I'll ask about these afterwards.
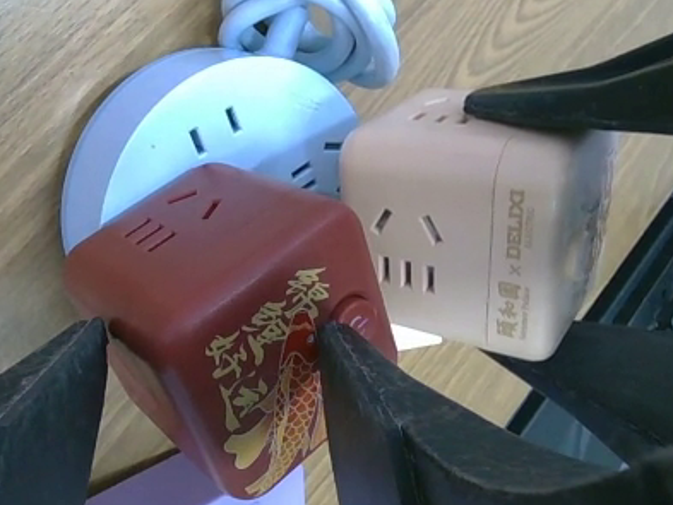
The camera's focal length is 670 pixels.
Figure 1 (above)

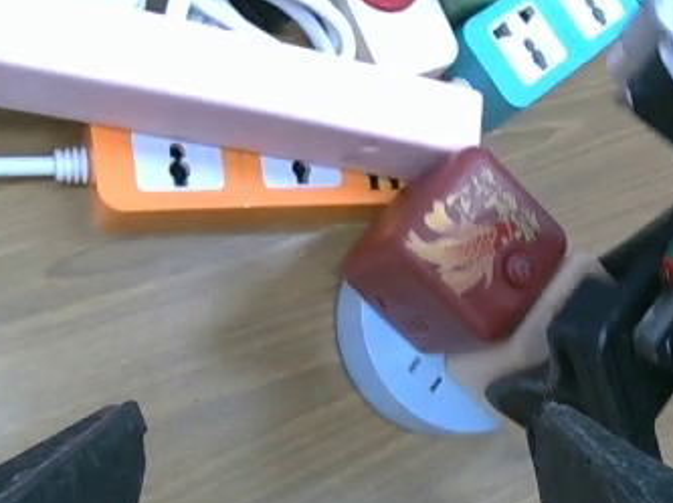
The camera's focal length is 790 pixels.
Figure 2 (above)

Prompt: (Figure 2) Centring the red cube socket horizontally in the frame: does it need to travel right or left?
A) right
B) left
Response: B) left

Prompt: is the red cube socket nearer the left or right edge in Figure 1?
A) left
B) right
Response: A) left

